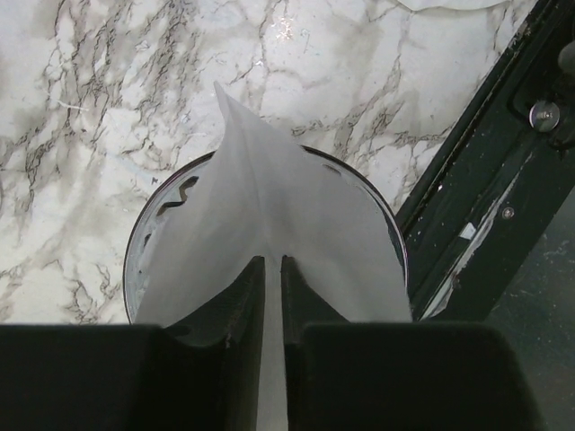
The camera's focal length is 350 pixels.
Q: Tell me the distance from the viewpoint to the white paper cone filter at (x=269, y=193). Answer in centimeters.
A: roughly 15.2 cm
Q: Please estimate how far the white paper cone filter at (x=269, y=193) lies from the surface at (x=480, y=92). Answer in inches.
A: roughly 11.2 in
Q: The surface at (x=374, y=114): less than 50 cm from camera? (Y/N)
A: Y
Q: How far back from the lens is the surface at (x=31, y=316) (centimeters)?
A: roughly 33.0 cm
